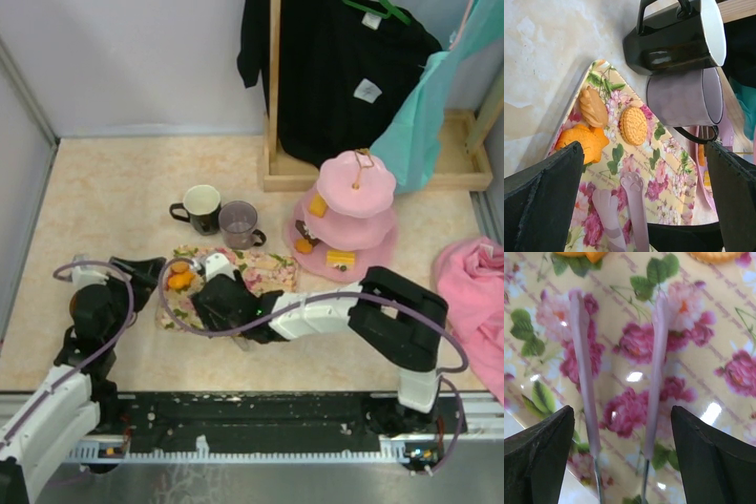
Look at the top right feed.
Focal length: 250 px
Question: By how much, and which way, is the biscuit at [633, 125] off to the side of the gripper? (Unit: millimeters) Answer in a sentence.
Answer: The left/right displacement of the biscuit at [633, 125] relative to the tool tip is 13 mm to the left.

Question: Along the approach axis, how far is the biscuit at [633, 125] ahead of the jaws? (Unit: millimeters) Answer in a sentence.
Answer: The forward distance from the fingertips along the tool axis to the biscuit at [633, 125] is 101 mm.

